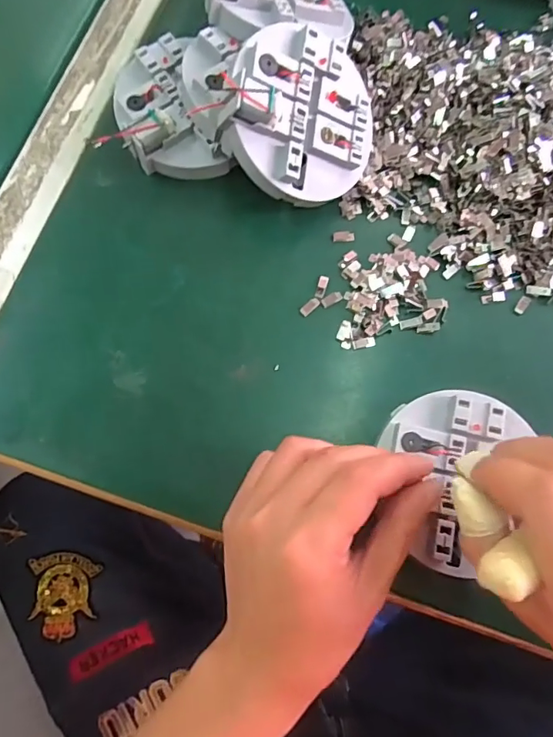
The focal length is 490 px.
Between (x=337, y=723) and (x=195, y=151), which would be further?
(x=337, y=723)

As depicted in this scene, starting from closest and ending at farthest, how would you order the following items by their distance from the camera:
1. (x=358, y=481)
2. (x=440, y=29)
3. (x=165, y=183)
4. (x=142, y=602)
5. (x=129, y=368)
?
(x=358, y=481) < (x=129, y=368) < (x=165, y=183) < (x=440, y=29) < (x=142, y=602)

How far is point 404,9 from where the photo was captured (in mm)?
386

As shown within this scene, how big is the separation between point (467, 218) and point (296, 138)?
12.9 centimetres

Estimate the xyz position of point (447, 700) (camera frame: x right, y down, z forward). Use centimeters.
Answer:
(14.0, 27.4, 40.5)

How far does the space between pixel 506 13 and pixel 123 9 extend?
300 mm

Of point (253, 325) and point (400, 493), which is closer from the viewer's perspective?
point (400, 493)

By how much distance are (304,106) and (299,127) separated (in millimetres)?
13

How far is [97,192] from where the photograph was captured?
332mm

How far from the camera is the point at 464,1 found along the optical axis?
15.51 inches

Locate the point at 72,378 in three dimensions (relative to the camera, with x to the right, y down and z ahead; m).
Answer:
(-0.123, 0.006, 0.296)

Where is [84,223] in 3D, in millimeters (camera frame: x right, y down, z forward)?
(-127, -96, 324)

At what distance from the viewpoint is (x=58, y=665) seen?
1.425ft

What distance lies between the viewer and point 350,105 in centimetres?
31.6

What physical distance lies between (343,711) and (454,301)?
0.34m

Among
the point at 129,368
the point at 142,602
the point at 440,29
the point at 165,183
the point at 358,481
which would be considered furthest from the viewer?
the point at 142,602

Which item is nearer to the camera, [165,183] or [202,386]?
[202,386]

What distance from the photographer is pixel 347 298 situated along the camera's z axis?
320 mm

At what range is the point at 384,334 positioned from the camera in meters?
0.32

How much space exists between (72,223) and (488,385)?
0.29 meters

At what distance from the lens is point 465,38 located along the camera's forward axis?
377 mm

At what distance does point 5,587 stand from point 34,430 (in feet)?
0.90

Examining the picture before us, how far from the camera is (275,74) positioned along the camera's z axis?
28.6cm
